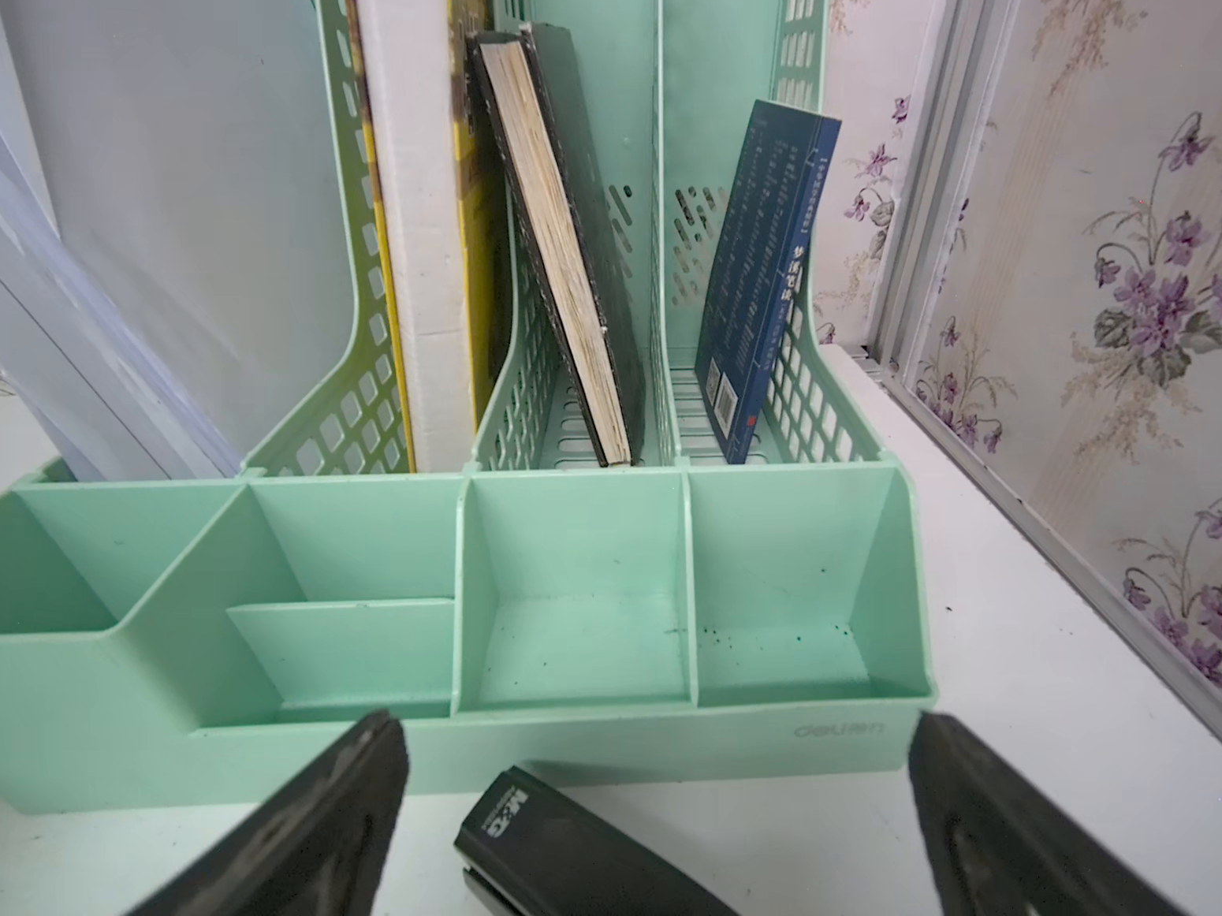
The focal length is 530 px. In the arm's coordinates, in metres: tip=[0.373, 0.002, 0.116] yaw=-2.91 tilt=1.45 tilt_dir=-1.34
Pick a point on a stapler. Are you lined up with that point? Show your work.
Stapler: at (564, 847)
Going straight down, the gripper lands at: (645, 909)
Offset right in the picture ≈ -0.022 m
Offset up in the picture ≈ 0.014 m
Picture right, in the arm's axes = (cos(yaw), sin(yaw)) = (cos(-2.91), sin(-2.91)) = (-0.973, -0.230)
Picture up, in the arm's axes = (-sin(yaw), cos(yaw)) = (0.230, -0.973)
Move = offset right × picture right + offset up × picture up = -0.022 × (-0.973, -0.230) + 0.014 × (0.230, -0.973) = (0.025, -0.009) m
New position = tip + move = (0.373, 0.002) + (0.025, -0.009) = (0.398, -0.007) m
Distance to move = √(0.025² + (-0.009)²) = 0.027 m
Lined up (within 0.02 m)? 0.027 ≥ 0.02, so no
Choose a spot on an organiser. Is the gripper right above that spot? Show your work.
Organiser: at (132, 708)
Going straight down, the gripper lands at: (645, 909)
Offset right in the picture ≈ -0.154 m
Offset up in the picture ≈ 0.039 m
Picture right, in the arm's axes = (cos(yaw), sin(yaw)) = (cos(-2.91), sin(-2.91)) = (-0.973, -0.230)
Picture up, in the arm's axes = (-sin(yaw), cos(yaw)) = (0.230, -0.973)
Move = offset right × picture right + offset up × picture up = -0.154 × (-0.973, -0.230) + 0.039 × (0.230, -0.973) = (0.159, -0.003) m
New position = tip + move = (0.373, 0.002) + (0.159, -0.003) = (0.532, -0.001) m
Distance to move = √(0.159² + (-0.003)²) = 0.159 m
Lined up (within 0.02 m)? 0.159 ≥ 0.02, so no
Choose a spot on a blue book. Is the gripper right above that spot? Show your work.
Blue book: at (765, 282)
Going straight down, the gripper lands at: (645, 909)
Offset right in the picture ≈ 0.069 m
Offset up in the picture ≈ 0.255 m
Picture right, in the arm's axes = (cos(yaw), sin(yaw)) = (cos(-2.91), sin(-2.91)) = (-0.973, -0.230)
Picture up, in the arm's axes = (-sin(yaw), cos(yaw)) = (0.230, -0.973)
Move = offset right × picture right + offset up × picture up = 0.069 × (-0.973, -0.230) + 0.255 × (0.230, -0.973) = (-0.008, -0.264) m
New position = tip + move = (0.373, 0.002) + (-0.008, -0.264) = (0.365, -0.262) m
Distance to move = √((-0.008)² + (-0.264)²) = 0.264 m
Lined up (within 0.02 m)? 0.264 ≥ 0.02, so no
